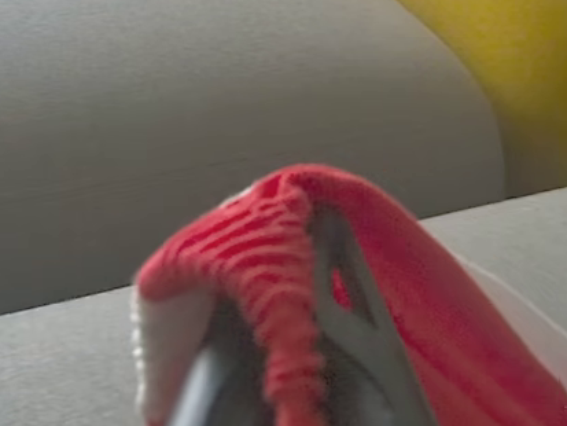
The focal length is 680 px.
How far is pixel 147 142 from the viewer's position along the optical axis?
0.399 m

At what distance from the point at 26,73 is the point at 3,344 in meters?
0.199

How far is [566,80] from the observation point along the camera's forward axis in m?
0.478

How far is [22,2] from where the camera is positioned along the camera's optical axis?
449 mm

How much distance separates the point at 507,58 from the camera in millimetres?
510

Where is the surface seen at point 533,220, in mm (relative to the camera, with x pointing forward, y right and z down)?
(335, 123, 3)

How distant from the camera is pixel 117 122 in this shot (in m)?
0.394

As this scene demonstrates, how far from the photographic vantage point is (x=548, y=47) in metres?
0.476

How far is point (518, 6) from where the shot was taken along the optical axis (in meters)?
0.487

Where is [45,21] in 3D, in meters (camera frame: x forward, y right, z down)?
(0.435, -0.158, -0.127)

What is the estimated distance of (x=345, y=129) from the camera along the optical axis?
17.77 inches

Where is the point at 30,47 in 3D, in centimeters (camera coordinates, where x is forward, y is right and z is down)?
(41.3, -15.9, -10.4)

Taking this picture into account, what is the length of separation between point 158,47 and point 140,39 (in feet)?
0.048

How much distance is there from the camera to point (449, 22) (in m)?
0.555
